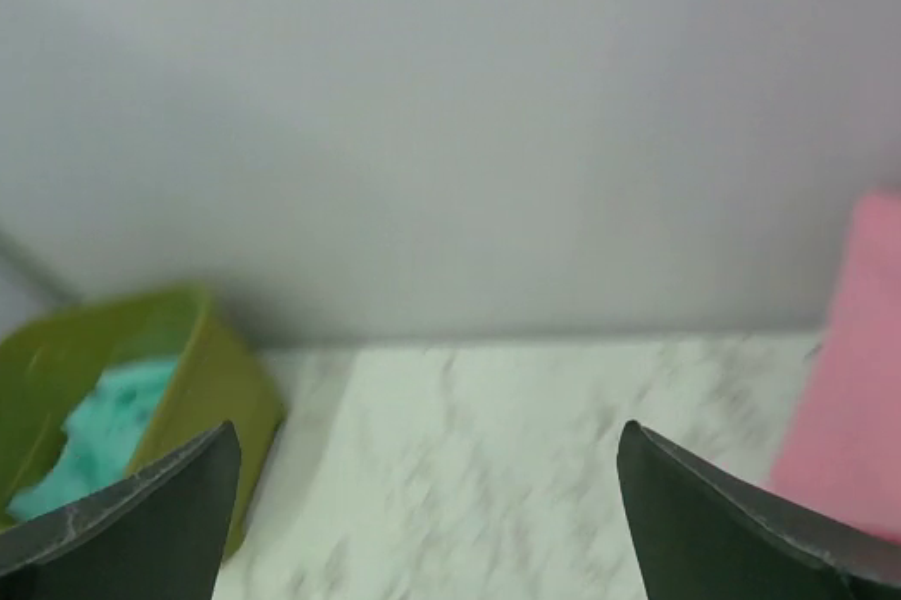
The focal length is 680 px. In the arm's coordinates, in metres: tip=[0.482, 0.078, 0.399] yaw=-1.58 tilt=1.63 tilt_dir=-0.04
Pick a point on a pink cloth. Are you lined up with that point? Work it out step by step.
Pink cloth: pixel (884, 452)
Going straight down, the gripper lands: below the picture
Gap right in the picture ≈ 0.143 m
Gap up in the picture ≈ 0.109 m
Picture right, in the arm's axes = (cos(yaw), sin(yaw)) = (cos(-1.58), sin(-1.58)) = (-0.009, -1.000)
Picture up, in the arm's axes = (-sin(yaw), cos(yaw)) = (1.000, -0.009)
Move = gap right × picture right + gap up × picture up = 0.143 × (-0.009, -1.000) + 0.109 × (1.000, -0.009) = (0.108, -0.144) m
New position = tip + move = (0.482, 0.078) + (0.108, -0.144) = (0.590, -0.066) m
Distance to move = √(0.108² + (-0.144)²) = 0.180 m
Lined up (within 0.02 m)? 0.180 ≥ 0.02, so no
